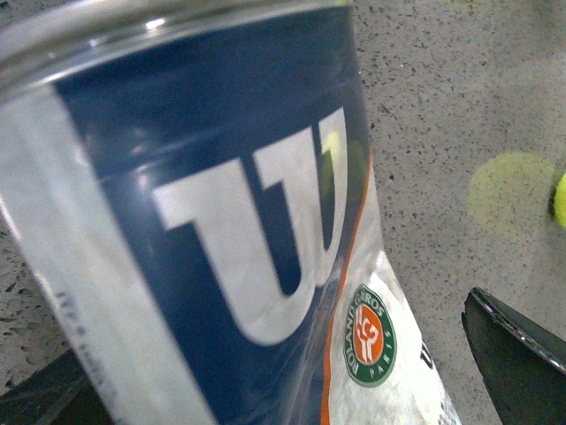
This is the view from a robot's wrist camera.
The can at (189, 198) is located 4 centimetres from the end effector's fingertips.
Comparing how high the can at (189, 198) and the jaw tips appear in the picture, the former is higher.
